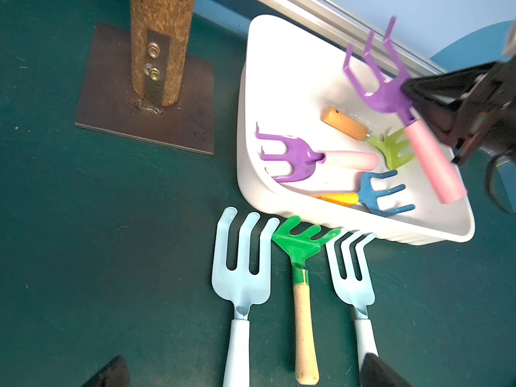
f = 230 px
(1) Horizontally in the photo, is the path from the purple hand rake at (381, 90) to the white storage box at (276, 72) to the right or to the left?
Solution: Left.
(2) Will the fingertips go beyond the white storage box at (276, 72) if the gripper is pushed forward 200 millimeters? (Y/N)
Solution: N.
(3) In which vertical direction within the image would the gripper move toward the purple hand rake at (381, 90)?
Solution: Up.
